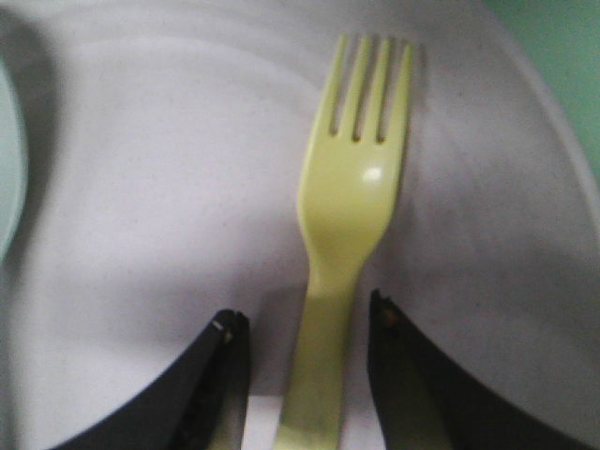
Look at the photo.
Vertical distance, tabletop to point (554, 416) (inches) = 0.7
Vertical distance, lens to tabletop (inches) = 4.9
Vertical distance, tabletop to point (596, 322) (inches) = 0.9
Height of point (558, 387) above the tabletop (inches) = 0.7
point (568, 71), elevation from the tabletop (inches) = 0.0
